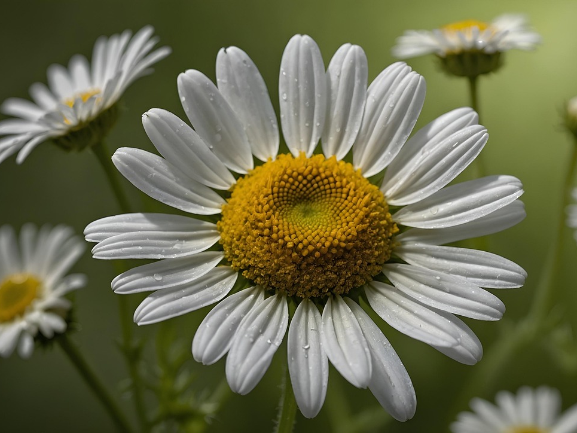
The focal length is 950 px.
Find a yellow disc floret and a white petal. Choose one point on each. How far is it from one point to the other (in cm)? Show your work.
Yellow disc floret: at (307, 225), depth ≈ 8.7 cm
White petal: at (460, 203), depth ≈ 8.5 cm
Gap in the image plane ≈ 1.4 cm
Depth gap = 8.7 − 8.5 = 0.2 cm
Straight-line distance = √(gap in the image plane² + depth gap²) = √(1.4² + 0.2²) = 1.4 cm
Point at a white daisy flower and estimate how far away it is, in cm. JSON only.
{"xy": [314, 222], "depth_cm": 8.8}
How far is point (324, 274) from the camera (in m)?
0.085
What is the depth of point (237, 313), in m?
0.082
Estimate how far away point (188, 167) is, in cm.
8.7
